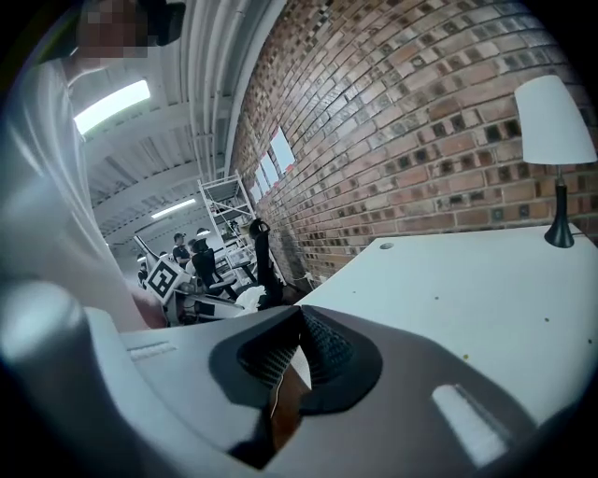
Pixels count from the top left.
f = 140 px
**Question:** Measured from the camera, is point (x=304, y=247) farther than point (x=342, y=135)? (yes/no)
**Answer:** Yes.

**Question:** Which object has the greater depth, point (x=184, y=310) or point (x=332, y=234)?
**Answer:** point (x=332, y=234)

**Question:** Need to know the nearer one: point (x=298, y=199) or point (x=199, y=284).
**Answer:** point (x=199, y=284)

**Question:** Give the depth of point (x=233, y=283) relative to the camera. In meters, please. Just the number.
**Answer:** 1.012

